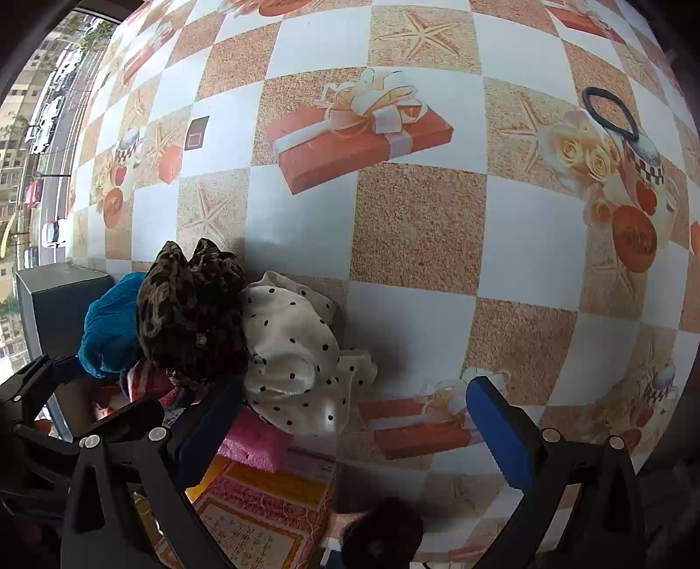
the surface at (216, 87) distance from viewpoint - 13.0 centimetres.
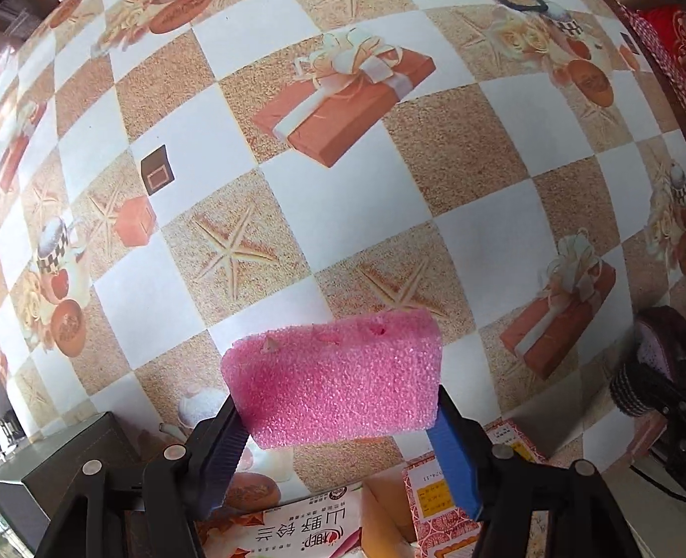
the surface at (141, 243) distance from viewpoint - 14.1 centimetres.
